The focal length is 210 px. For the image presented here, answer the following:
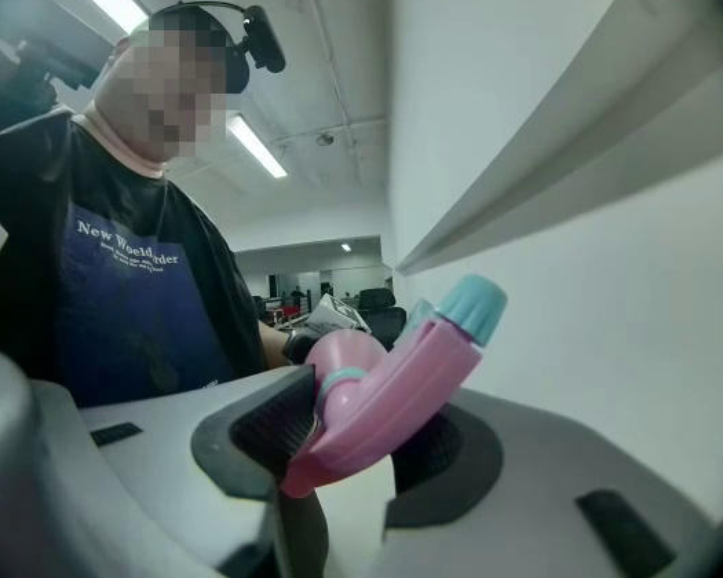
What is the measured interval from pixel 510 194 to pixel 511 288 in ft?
1.059

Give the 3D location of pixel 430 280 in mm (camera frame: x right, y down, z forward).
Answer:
(613, -75, 1802)

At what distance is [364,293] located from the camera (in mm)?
1756

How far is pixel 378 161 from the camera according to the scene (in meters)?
2.859

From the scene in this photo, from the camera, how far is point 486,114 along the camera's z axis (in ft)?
1.172

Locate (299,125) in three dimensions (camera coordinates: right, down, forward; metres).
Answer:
(-0.766, -2.086, 2.110)

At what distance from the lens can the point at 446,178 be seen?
2.309ft

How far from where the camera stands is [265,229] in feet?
11.871

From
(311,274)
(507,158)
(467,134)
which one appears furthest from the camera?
(311,274)

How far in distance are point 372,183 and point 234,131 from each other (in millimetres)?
2503

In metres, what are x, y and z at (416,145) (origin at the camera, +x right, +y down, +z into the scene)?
(0.334, -0.825, 1.024)

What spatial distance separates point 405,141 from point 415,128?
1.050 feet

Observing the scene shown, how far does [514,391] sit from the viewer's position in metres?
0.617

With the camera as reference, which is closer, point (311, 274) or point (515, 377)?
point (515, 377)

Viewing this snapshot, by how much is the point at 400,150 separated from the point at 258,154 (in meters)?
1.644

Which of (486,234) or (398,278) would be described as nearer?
(486,234)

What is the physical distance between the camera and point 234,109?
1658 millimetres

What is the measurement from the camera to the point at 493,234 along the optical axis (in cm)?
74.0

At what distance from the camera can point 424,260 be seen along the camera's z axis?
194.5cm

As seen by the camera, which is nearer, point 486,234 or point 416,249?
point 486,234

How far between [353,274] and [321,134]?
13.260 feet

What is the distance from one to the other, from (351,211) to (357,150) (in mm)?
1125

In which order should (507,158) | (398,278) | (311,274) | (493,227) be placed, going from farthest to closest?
(311,274)
(398,278)
(493,227)
(507,158)
